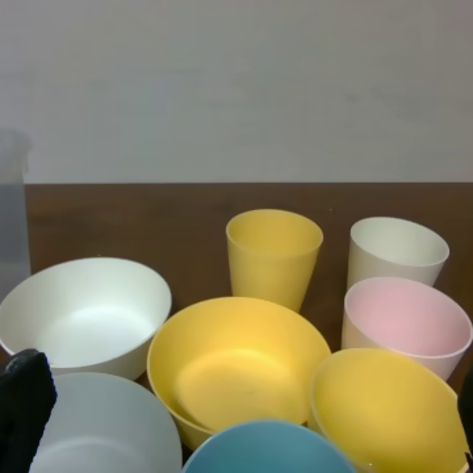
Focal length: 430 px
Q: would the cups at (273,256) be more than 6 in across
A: no
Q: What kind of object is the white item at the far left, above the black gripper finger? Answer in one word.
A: Bowl
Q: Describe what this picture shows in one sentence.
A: Several plain cups and bowls in white, yellow, pink and blue sit on a dark brown surface in front of a pale wall, with dark gripper parts at the edges.
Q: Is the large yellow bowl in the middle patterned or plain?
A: It is plain yellow with no printed pattern.
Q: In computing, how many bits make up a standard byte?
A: Eight bits
